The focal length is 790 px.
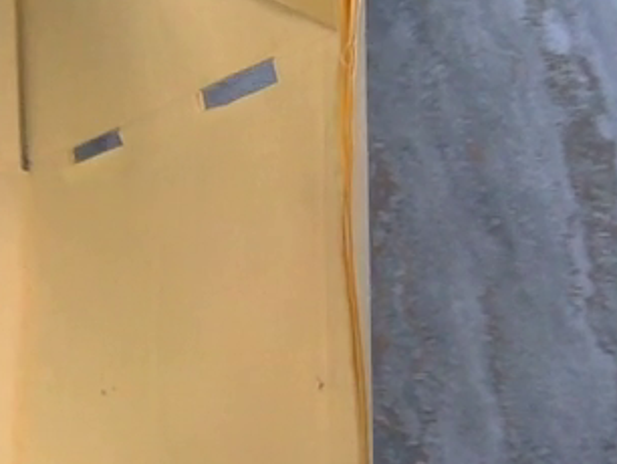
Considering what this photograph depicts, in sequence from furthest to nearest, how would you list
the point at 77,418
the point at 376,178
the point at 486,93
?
the point at 486,93 → the point at 376,178 → the point at 77,418

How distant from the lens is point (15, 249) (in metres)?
0.194

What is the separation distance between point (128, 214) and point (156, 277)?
0.017 metres

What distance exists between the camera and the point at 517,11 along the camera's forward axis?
286 mm

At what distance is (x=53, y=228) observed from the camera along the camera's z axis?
19.2 centimetres

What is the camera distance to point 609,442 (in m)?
0.262

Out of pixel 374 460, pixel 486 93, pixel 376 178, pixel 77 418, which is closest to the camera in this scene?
pixel 77 418

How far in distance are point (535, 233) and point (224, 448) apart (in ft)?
0.510

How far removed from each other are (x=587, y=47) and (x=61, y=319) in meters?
0.217

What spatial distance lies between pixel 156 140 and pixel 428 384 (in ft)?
0.370

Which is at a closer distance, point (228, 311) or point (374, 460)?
point (228, 311)

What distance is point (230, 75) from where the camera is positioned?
0.546 ft

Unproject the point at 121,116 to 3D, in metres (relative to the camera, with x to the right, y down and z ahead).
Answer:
(-0.042, -0.026, 0.185)

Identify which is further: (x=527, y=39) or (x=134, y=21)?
(x=527, y=39)

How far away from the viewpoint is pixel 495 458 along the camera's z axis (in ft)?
0.790

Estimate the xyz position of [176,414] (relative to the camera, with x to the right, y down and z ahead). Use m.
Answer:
(-0.027, 0.038, 0.162)

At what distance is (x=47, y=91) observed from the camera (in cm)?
19.8

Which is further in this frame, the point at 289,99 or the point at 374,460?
the point at 374,460

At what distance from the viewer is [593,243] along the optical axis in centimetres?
27.8

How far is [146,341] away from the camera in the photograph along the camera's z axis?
0.171m

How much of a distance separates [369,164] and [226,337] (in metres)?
0.103

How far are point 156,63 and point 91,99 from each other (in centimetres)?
2.1

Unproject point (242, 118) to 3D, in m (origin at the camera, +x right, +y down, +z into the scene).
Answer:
(-0.013, -0.023, 0.164)
